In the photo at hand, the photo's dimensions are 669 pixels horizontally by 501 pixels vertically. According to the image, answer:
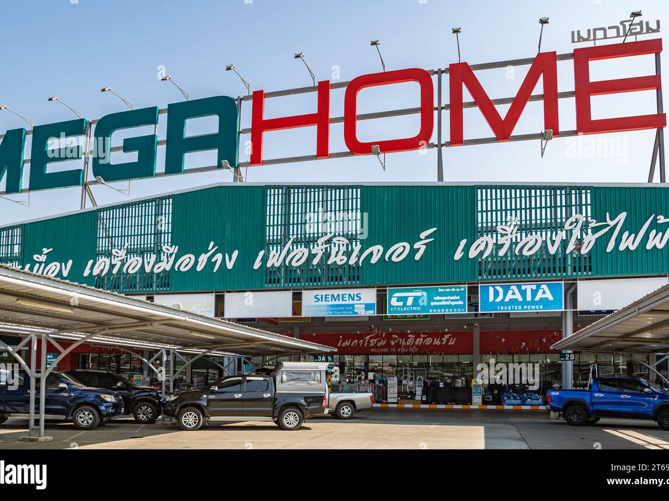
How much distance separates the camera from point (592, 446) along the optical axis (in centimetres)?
1549

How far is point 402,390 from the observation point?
37.5m

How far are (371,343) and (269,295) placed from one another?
8.28 metres

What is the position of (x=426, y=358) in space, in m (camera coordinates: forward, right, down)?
(37.58, 4.82, 5.67)

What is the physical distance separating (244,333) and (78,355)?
25.8 metres

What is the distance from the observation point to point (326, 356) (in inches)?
1585

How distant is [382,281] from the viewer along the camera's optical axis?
2995cm

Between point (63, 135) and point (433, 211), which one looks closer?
point (433, 211)

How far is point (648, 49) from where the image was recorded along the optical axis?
2832 cm

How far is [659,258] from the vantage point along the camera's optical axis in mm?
27106

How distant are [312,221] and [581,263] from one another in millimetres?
11173

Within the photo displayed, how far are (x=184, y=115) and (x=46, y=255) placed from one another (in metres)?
10.3

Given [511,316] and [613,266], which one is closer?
[613,266]

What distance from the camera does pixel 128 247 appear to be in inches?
1351

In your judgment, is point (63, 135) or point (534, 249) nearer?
point (534, 249)

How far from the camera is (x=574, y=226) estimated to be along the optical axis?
2804 cm

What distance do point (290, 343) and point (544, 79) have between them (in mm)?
14891

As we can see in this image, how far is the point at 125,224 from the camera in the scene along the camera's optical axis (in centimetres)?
3456

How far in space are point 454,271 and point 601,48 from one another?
1081 centimetres

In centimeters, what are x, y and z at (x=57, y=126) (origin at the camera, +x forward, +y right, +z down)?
(3629, -1402, -629)

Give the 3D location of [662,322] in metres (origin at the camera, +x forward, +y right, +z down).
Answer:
(16.73, 7.67, 1.68)
